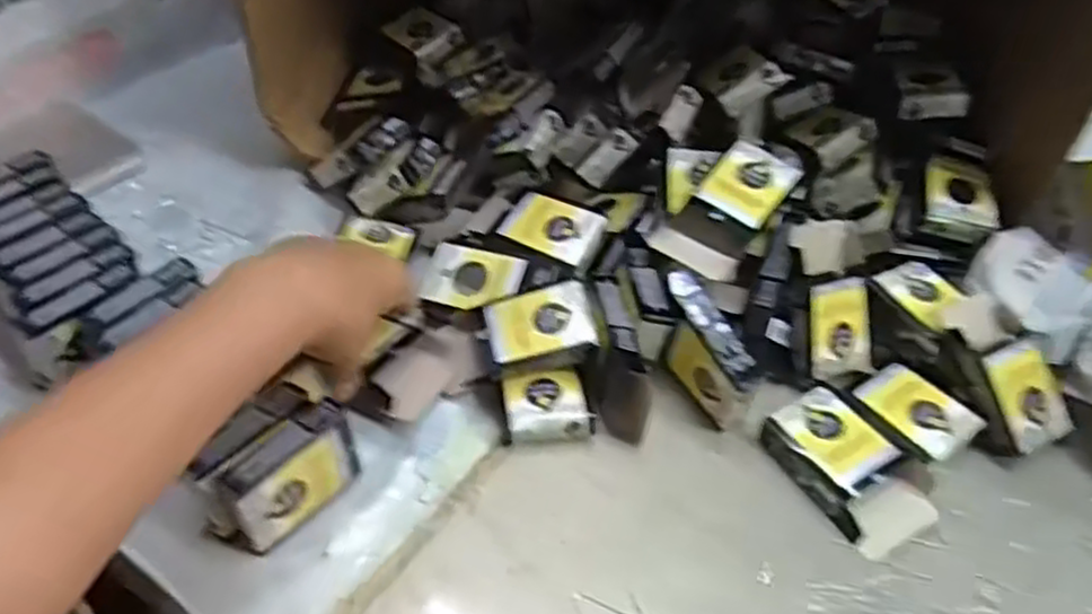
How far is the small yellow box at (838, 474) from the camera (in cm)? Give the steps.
Opposite edges: (790, 401), (916, 535)
Real size ≈ 10.9 cm
Apparent size = sqrt((916 - 790)^2 + (535 - 401)^2) = 184 px
Focal length ≈ 820 px
Depth = focal length * real size / apparent size = 820 * 10.9 / 184 = 48.6 cm
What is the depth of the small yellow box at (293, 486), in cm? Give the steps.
Opposite edges: (211, 532), (347, 419)
Real size ≈ 9.4 cm
Apparent size = sqrt((347 - 211)^2 + (532 - 419)^2) = 177 px
Depth = focal length * real size / apparent size = 820 * 9.4 / 177 = 43.5 cm
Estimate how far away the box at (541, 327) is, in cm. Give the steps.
Opposite edges: (489, 346), (593, 316)
Real size ≈ 6.9 cm
Apparent size = sqrt((593 - 489)^2 + (346 - 316)^2) = 108 px
Depth = focal length * real size / apparent size = 820 * 6.9 / 108 = 52.4 cm
